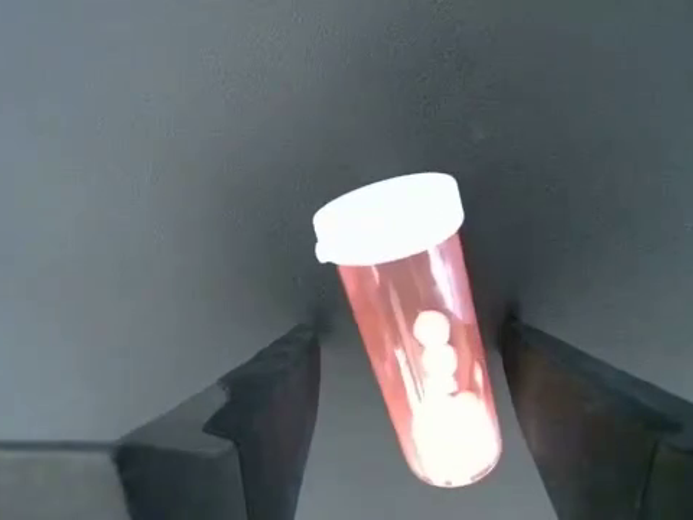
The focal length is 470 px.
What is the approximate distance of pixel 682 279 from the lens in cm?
9.2

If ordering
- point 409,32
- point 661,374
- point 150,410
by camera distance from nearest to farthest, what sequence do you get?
point 409,32 → point 661,374 → point 150,410

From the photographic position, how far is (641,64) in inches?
3.06

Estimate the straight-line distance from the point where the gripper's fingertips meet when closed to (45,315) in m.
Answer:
0.088

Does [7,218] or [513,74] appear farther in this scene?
[7,218]

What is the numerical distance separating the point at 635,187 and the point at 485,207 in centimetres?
2.8

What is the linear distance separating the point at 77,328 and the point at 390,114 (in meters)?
0.091

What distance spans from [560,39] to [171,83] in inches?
2.77

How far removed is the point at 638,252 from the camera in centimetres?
9.1

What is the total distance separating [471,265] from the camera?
3.81 inches

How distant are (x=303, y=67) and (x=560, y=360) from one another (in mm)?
69

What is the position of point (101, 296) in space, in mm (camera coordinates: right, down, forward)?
(-57, 9, 111)

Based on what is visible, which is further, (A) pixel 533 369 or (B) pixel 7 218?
(B) pixel 7 218

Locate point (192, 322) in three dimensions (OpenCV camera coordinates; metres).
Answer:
(-0.036, 0.015, 0.111)

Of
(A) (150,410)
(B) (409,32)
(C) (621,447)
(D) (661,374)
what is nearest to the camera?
(C) (621,447)

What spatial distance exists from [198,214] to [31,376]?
0.230ft

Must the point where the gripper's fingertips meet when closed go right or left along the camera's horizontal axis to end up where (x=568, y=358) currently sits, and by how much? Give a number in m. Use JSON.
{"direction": "right", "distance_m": 0.024}

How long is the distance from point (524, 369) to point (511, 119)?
0.155 ft

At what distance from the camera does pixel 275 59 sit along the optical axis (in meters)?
0.085

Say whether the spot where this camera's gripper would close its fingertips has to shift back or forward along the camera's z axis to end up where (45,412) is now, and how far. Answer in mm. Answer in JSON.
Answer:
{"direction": "forward", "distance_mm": 20}

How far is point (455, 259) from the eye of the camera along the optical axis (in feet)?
0.279

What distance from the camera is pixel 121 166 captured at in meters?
0.097

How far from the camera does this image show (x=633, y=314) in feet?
0.315

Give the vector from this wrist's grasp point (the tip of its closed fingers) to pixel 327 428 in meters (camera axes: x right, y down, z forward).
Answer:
(-0.019, 0.023, 0.010)

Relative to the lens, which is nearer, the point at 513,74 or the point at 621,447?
the point at 621,447

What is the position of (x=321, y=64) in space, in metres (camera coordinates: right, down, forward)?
(-0.004, -0.035, 0.085)

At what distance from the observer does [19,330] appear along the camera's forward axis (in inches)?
4.67
